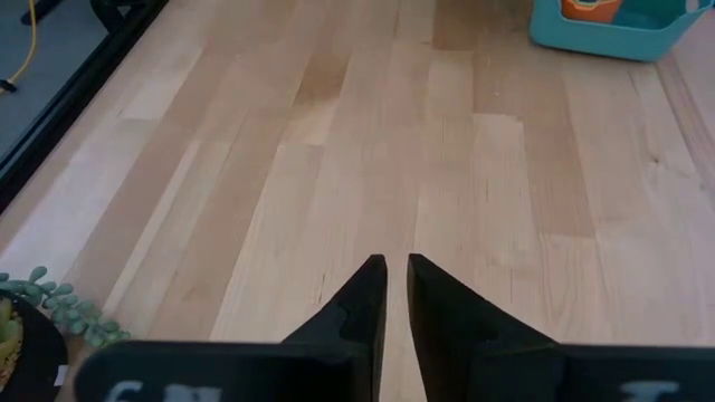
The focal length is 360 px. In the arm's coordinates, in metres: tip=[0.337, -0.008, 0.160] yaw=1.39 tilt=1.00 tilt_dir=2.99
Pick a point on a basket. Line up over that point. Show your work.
Basket: pixel (609, 34)
Where the gripper would land: (386, 380)
Error right in the picture ≈ 0.230 m
Error up in the picture ≈ 0.297 m
Picture right, in the arm's axes = (cos(yaw), sin(yaw)) = (cos(1.39), sin(1.39)) = (0.180, 0.984)
Picture up, in the arm's axes = (-sin(yaw), cos(yaw)) = (-0.984, 0.180)
Move = error right × picture right + error up × picture up = 0.230 × (0.180, 0.984) + 0.297 × (-0.984, 0.180) = (-0.251, 0.280) m
Target = tip + move = (0.337, -0.008) + (-0.251, 0.280) = (0.086, 0.272) m
Length of the move = √((-0.251)² + 0.280²) = 0.376 m
Lined up before the move (within 0.02 m)? 0.376 ≥ 0.02, so no
